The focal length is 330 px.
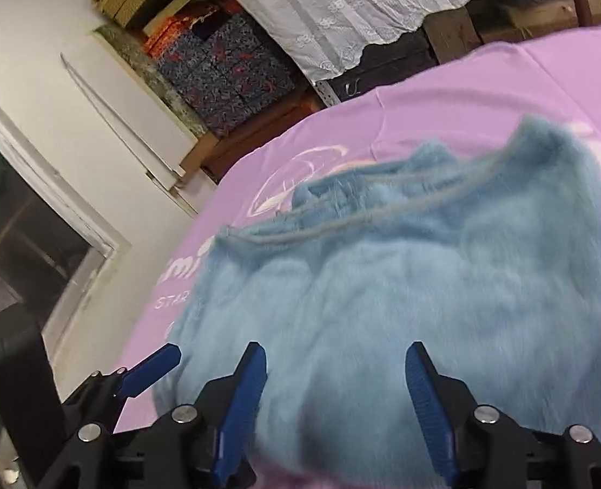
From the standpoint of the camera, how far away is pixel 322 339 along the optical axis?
6.96 inches

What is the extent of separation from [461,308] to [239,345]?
15.2cm

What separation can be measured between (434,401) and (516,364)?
6.4 cm

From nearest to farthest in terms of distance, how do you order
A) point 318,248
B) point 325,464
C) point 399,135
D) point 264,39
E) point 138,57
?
point 325,464
point 318,248
point 399,135
point 264,39
point 138,57

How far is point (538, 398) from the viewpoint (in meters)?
0.10

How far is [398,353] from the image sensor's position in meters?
0.14

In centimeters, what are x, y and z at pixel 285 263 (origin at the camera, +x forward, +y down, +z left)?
(26.6, 1.5, 1.2)

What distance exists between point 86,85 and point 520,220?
5.018ft

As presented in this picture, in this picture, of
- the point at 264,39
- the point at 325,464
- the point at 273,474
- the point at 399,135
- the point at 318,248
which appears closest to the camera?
the point at 325,464

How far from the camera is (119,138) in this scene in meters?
1.23

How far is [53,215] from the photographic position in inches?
41.99

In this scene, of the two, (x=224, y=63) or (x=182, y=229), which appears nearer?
(x=224, y=63)

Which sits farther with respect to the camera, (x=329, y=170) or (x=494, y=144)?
(x=329, y=170)

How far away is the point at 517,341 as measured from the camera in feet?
0.39

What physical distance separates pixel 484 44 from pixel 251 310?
1.09 meters

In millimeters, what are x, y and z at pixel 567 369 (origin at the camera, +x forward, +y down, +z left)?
(96, 50, -109)

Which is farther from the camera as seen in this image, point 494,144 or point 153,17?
point 153,17

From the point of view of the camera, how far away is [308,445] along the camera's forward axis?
0.15 m

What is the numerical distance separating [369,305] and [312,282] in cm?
6.3

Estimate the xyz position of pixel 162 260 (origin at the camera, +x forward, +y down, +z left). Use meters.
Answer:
(1.309, 0.058, 0.583)

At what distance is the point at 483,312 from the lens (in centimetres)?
13.5

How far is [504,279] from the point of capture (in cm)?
14.0

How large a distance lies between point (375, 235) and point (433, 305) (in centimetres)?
7.9
